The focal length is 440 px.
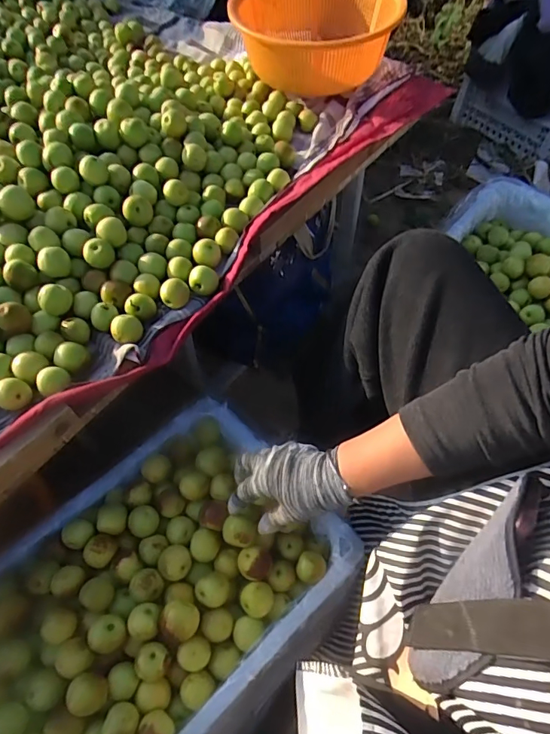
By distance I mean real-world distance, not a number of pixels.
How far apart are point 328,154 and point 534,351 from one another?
0.434 meters

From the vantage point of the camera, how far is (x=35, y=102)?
0.666 meters

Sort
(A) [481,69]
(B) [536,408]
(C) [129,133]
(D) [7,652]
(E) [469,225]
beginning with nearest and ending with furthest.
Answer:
(B) [536,408]
(D) [7,652]
(C) [129,133]
(E) [469,225]
(A) [481,69]

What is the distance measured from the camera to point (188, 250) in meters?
0.551

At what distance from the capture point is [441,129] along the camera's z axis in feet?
4.447

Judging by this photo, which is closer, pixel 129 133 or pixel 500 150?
pixel 129 133

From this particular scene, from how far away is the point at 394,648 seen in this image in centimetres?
38.8

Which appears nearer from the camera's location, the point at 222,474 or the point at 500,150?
the point at 222,474

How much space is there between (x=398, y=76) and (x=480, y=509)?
0.717 meters

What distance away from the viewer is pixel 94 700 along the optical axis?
389 mm

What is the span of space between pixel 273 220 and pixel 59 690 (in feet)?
1.824

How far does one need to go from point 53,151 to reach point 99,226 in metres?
0.117

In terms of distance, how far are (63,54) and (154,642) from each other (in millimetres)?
971

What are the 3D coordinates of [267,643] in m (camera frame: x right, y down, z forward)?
(-0.007, 0.280, 0.427)

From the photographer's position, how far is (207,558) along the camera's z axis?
47.3cm

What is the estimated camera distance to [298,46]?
65.9 cm

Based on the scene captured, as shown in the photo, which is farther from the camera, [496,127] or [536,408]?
[496,127]

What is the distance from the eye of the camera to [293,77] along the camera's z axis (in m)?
0.733

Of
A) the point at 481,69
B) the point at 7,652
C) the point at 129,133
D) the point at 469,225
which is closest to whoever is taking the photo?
the point at 7,652

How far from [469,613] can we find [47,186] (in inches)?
24.83

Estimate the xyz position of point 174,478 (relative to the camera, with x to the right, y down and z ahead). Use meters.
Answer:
(-0.124, 0.140, 0.536)

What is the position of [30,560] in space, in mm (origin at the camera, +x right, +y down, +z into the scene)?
(-268, 214, 473)

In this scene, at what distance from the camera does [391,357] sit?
0.477 meters
